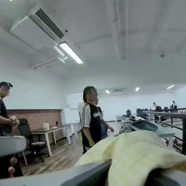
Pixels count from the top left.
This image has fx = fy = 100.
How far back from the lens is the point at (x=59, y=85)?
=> The point at (x=59, y=85) sits about 14.9 feet away.
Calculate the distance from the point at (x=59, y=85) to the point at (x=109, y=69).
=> Around 7.6 feet, point to point.
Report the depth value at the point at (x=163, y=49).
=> About 11.0 feet.
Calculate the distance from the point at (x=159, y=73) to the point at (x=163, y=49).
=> roughly 3.5 feet
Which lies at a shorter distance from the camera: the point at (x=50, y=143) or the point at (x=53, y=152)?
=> The point at (x=53, y=152) is closer to the camera.
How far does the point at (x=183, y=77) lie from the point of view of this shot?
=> 10.3 feet, roughly.
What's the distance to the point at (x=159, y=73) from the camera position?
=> Close to 11.5 feet.
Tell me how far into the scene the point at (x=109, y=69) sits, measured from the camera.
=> 13.9 feet or so.
